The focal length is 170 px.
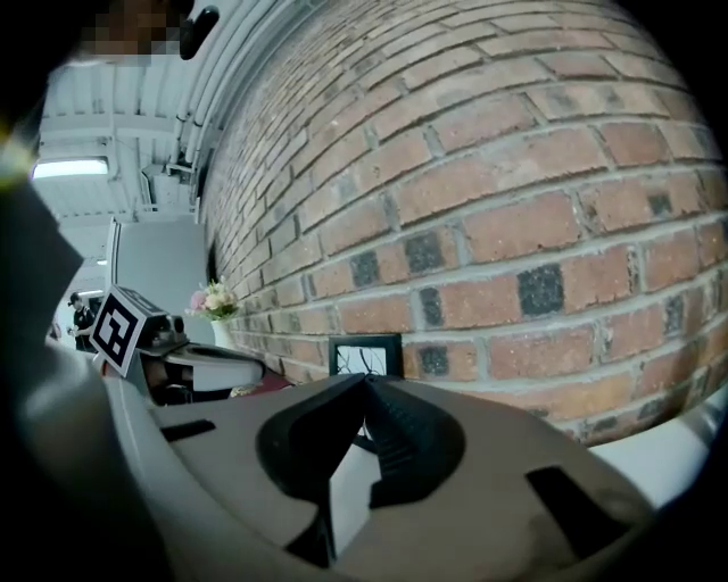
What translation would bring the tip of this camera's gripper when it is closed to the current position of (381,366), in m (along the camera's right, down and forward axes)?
(0.028, 0.043, 0.085)

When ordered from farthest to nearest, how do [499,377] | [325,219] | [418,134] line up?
[325,219] > [418,134] > [499,377]

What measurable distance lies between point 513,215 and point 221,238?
1.066 metres

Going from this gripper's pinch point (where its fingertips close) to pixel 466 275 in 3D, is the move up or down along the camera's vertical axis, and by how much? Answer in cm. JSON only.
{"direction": "up", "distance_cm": 6.3}

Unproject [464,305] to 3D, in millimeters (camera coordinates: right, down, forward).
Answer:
(98, 19, 152)

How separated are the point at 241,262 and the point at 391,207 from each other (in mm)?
551

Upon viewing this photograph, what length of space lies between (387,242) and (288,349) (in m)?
0.328

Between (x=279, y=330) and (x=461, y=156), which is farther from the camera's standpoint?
(x=279, y=330)

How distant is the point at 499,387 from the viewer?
132 mm

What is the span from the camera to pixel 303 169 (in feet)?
0.896

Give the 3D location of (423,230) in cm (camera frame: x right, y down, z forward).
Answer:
(6.2, -5.8, 16.8)

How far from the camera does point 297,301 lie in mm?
315

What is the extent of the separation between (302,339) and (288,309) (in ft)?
0.226

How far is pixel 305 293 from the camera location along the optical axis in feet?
0.974

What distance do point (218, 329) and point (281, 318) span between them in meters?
0.280

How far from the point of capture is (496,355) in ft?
0.443

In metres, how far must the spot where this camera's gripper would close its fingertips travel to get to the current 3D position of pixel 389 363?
0.095

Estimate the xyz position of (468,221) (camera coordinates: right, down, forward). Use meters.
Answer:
(0.098, -0.061, 0.142)

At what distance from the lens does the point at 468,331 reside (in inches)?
5.95

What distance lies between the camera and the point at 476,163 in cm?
12.7

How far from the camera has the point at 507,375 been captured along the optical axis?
5.03 inches

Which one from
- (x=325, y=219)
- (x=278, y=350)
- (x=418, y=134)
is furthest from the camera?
(x=278, y=350)

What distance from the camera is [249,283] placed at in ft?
1.548

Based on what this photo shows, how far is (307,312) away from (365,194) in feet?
0.708

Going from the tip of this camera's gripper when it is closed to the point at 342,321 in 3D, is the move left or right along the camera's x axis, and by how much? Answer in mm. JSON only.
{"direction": "left", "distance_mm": 24}

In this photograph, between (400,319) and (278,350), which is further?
(278,350)

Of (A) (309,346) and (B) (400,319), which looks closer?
(B) (400,319)
